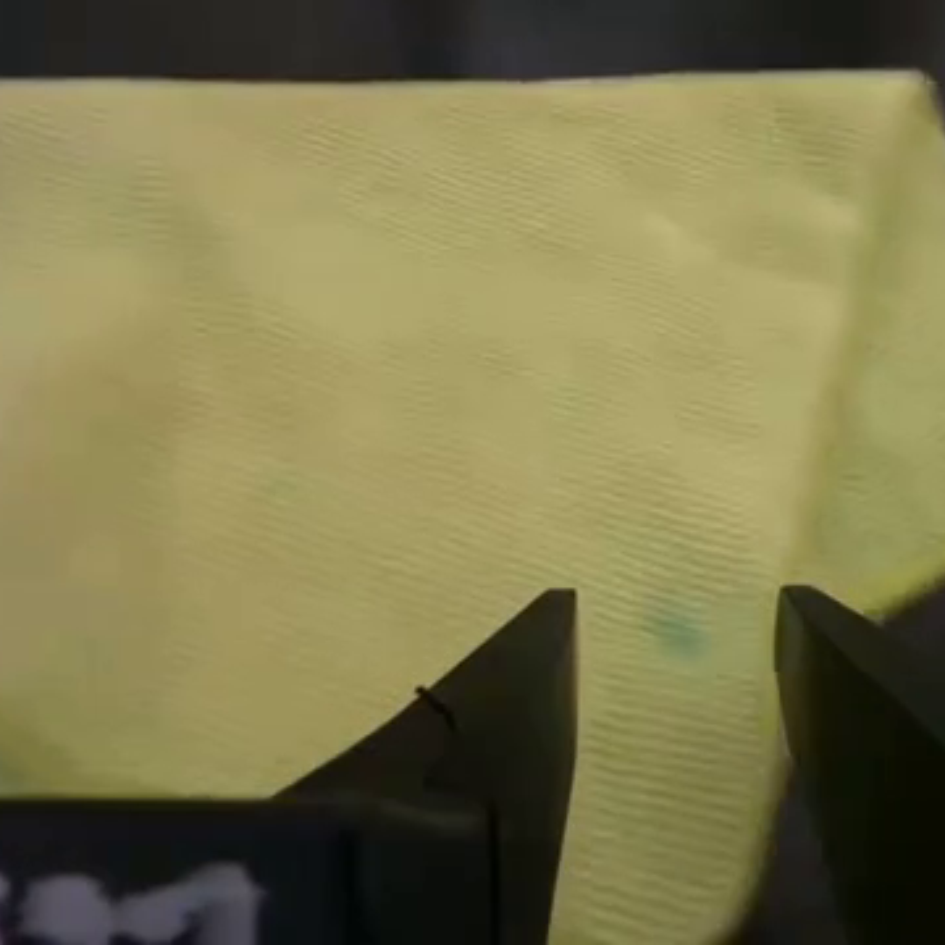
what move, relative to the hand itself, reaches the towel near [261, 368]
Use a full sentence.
7.5 cm to the left, 1.8 cm up and 6.5 cm forward to get there.
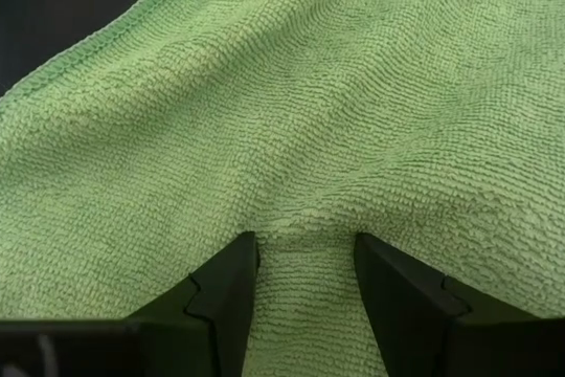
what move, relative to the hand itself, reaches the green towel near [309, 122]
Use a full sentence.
0.1 cm to the right, 3.9 cm up and 1.6 cm forward to get there.
